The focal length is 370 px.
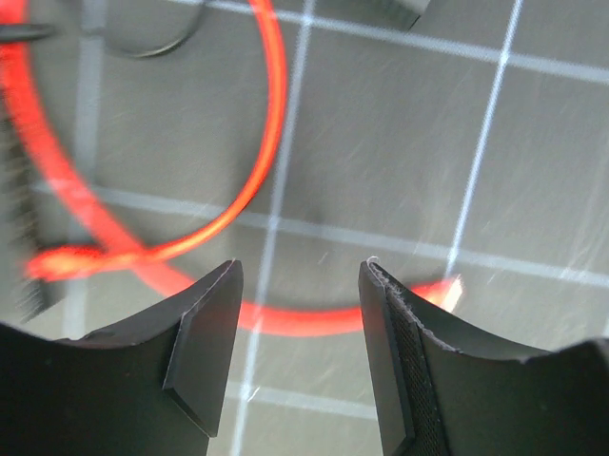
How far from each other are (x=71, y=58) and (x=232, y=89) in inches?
3.44

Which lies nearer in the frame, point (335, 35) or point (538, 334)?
point (335, 35)

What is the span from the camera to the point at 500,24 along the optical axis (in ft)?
0.622

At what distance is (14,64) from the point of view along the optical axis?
0.641 ft

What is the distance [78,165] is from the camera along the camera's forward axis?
20.7 cm

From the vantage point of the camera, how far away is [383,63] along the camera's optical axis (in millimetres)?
194

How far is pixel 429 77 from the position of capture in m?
0.195

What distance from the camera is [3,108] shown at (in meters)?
0.199

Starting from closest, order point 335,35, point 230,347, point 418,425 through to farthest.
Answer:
point 418,425 → point 230,347 → point 335,35

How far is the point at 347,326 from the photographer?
0.728 feet

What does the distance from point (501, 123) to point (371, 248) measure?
0.097 meters

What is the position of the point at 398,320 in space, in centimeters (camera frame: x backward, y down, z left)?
(-9.6, 2.4, -2.4)

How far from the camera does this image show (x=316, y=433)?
23.6 centimetres

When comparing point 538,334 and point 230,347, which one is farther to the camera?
point 538,334

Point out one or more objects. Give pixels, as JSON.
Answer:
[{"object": "red cable", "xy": [274, 123]}]

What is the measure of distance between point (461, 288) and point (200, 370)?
0.170 metres

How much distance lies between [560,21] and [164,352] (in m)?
0.236

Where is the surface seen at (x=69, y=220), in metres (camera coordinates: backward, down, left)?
(-0.213, -0.004, 0.136)
